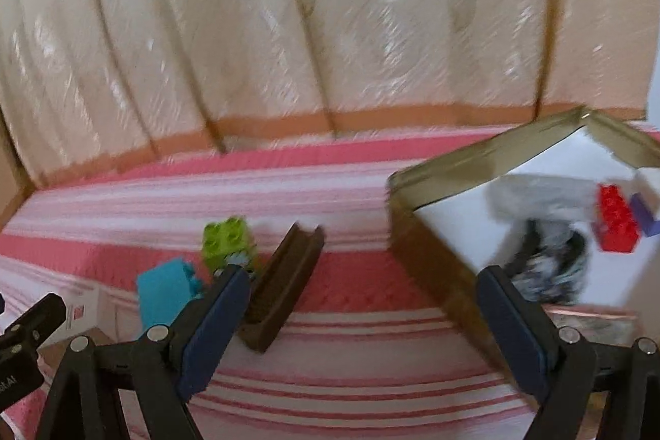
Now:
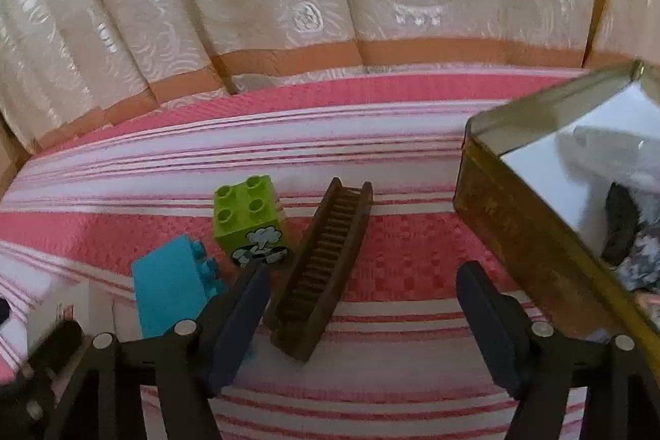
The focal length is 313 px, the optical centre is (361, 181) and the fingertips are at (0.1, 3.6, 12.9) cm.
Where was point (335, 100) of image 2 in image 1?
[306, 161]
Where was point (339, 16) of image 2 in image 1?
[311, 90]
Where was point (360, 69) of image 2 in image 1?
[330, 135]
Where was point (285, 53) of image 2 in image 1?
[267, 120]
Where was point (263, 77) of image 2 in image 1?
[249, 141]
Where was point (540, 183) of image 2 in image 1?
[453, 226]
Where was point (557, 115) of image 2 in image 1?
[493, 166]
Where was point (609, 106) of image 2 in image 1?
[549, 152]
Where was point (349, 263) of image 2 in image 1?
[301, 285]
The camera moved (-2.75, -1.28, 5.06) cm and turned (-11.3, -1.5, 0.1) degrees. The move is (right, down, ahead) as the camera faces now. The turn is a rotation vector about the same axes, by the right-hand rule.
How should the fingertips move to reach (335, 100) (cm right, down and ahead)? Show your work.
In image 1: (306, 161)
Lens distortion: small
With the camera's turn undone = (306, 161) rotated by (11.3, 1.5, -0.1) degrees = (313, 98)
Shift in x = 313 - 335 = -22 px
Pixels from centre = 313 - 361 = -48 px
Depth = (focal length * move right - pixels from centre * move ahead) / shift = (313 * (-2.75) - (-48) * 5.06) / (-22) = (-860.75 - (-242.88)) / (-22) = -617.87 / (-22) = 28.1 cm
Right of the camera ≈ -2.4 cm
Down from the camera ≈ -7.5 cm
From the fingertips = (right, down, depth) - fingertips = (-2.4, -7.5, 28.1) - (0.1, 3.6, 12.9) = (-2.5, -11.1, 15.2) cm
Between the fingers? no
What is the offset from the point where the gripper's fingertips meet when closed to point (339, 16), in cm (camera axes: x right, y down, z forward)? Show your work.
In image 1: (311, 90)
Lens distortion: noticeable, but triangulation still works here
With the camera's turn undone = (311, 90) rotated by (11.3, 1.5, -0.1) degrees = (315, 19)
Shift in x = 315 - 339 = -24 px
Pixels from centre = 315 - 361 = -46 px
Depth = (focal length * move right - pixels from centre * move ahead) / shift = (313 * (-2.75) - (-46) * 5.06) / (-24) = (-860.75 - (-232.76)) / (-24) = -627.99 / (-24) = 26.2 cm
Right of the camera ≈ -2.1 cm
Down from the camera ≈ -15.4 cm
From the fingertips = (right, down, depth) - fingertips = (-2.1, -15.4, 26.2) - (0.1, 3.6, 12.9) = (-2.2, -19.0, 13.3) cm
Between the fingers? no
